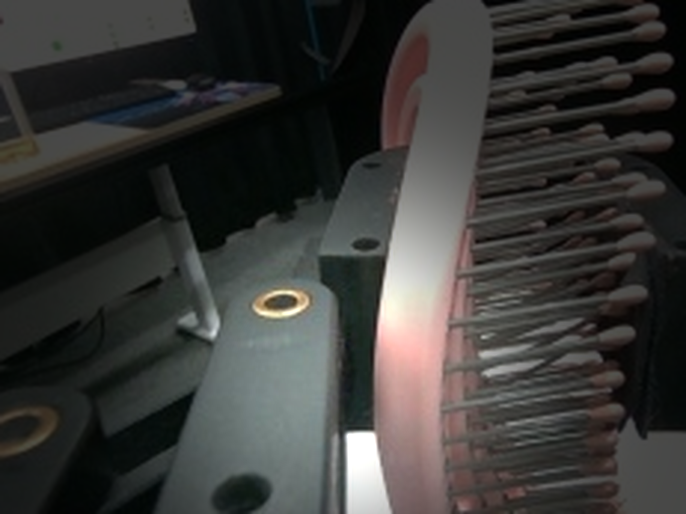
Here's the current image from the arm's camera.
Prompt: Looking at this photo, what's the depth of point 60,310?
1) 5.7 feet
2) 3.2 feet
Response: 1

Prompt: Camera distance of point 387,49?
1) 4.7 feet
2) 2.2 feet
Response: 1

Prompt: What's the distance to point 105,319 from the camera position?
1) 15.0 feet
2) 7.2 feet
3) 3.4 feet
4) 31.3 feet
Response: 2

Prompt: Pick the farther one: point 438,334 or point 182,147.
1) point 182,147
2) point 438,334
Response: 1

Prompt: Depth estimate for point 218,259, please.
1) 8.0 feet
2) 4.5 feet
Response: 1

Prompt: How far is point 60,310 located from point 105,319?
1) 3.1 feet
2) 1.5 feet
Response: 2

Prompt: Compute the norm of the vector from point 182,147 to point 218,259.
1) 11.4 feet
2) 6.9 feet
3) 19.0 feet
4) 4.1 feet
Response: 4

